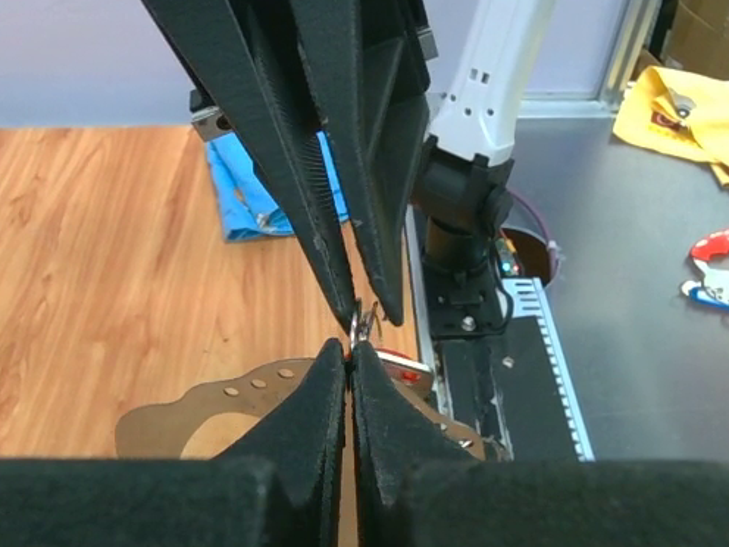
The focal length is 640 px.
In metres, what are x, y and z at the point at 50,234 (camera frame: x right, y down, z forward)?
(-0.341, -0.042, 0.678)

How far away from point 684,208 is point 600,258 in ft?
0.458

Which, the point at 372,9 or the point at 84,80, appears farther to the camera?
the point at 84,80

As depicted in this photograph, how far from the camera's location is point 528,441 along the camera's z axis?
0.523 meters

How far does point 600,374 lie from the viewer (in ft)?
1.869

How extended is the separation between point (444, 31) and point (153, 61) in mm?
374

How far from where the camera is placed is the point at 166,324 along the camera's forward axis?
0.598 metres

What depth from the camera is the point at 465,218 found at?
0.549m

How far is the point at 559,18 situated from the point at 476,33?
1.183ft

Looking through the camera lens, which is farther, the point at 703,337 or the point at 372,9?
the point at 703,337

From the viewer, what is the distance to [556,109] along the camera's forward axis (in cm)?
84.7

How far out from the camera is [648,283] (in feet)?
2.112

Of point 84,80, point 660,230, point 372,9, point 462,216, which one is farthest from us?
point 84,80

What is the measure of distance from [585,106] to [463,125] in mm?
410

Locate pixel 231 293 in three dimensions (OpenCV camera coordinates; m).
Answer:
(-0.132, 0.020, 0.626)

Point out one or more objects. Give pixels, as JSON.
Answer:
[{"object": "keyring", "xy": [194, 408]}]

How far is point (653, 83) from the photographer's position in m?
0.841

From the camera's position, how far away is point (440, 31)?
798 mm
